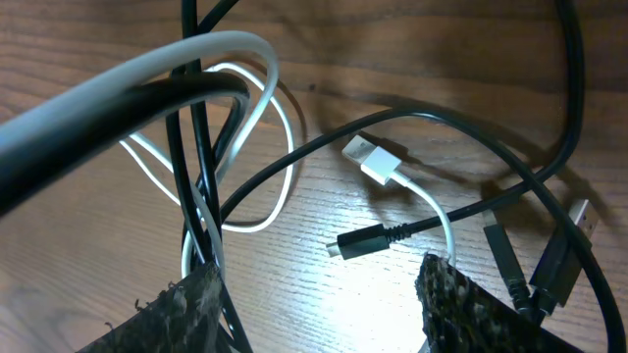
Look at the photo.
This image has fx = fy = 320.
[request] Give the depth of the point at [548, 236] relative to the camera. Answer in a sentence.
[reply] That's 13.4 cm.
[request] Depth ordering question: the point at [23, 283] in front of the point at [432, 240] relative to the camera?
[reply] no
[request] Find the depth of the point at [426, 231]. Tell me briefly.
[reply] About 15.5 cm.
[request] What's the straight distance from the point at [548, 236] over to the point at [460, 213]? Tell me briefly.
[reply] Around 3.6 cm, point to point.
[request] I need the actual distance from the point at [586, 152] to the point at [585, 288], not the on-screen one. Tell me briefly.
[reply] approx 5.8 cm
